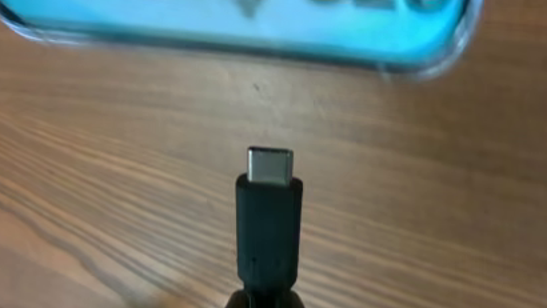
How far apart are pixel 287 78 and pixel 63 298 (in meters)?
0.33

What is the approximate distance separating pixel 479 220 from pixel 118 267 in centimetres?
31.0

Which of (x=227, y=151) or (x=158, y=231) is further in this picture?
(x=158, y=231)

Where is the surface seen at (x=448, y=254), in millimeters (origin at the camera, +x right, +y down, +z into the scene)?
(109, 62, 270)

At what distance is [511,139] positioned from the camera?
254 mm

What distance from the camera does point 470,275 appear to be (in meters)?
0.27

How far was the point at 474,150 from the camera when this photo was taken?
26.4 centimetres

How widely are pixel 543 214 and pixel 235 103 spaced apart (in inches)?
8.62

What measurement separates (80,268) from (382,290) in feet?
0.97

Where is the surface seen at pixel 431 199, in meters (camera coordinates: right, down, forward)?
(0.100, 0.029, 0.275)

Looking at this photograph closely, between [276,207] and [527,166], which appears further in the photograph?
[527,166]

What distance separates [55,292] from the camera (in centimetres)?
44.3

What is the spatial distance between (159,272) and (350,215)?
18.3 centimetres

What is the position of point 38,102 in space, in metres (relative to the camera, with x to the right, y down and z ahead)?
(-0.250, -0.055, 0.454)

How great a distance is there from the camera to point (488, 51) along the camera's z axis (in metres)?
0.26

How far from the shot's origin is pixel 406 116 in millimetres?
281

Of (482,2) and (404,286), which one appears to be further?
(404,286)

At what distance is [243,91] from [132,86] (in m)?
0.12

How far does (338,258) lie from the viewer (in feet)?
0.99

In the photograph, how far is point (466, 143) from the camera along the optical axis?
0.27 meters

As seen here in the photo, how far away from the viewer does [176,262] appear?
1.208ft

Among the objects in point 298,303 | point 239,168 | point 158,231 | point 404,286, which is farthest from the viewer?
point 158,231

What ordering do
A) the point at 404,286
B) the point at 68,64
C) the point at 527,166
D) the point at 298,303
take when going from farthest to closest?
the point at 68,64, the point at 404,286, the point at 527,166, the point at 298,303
